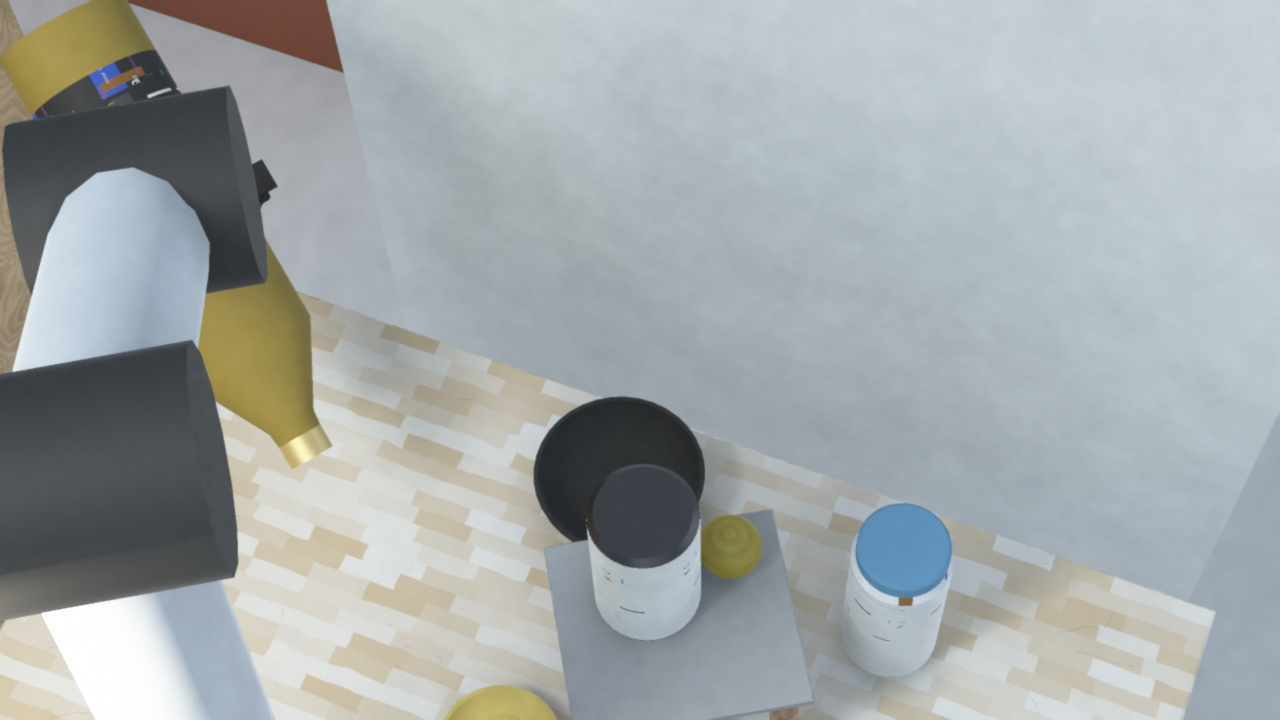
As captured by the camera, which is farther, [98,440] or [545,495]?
[545,495]

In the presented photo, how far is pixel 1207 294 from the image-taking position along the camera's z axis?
5.366 ft

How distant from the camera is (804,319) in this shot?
1.895 m

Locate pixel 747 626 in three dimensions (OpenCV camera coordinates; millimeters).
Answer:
(66, 165, 1418)

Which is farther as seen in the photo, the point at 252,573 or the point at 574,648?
the point at 252,573

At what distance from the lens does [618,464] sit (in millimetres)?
1589

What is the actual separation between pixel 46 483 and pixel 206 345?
1.709 feet

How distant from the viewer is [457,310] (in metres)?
2.138

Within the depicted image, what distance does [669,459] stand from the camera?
62.34 inches

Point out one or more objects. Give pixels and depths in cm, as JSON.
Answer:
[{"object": "ball", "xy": [730, 546], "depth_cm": 140.2}]

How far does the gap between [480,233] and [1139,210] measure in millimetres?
632

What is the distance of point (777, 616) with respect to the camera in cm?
142.0

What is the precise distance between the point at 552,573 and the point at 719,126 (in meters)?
0.417

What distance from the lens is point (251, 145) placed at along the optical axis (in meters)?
2.704

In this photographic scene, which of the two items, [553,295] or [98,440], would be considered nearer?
[98,440]

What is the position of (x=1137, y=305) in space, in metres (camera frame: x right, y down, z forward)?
(0.365, -0.040, 1.683)

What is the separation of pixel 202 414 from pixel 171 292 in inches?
3.96

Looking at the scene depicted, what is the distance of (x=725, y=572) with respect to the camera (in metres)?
1.409
